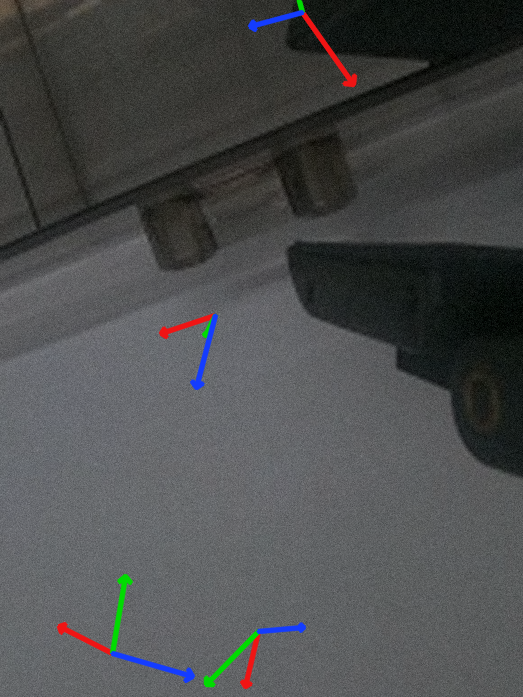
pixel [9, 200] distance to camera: 16.0 cm
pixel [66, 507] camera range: 16.5 cm
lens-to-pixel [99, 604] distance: 16.5 cm
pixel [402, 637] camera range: 14.4 cm
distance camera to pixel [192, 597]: 15.8 cm
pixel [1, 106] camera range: 15.7 cm
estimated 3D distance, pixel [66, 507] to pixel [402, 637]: 6.9 cm
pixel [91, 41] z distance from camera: 14.6 cm
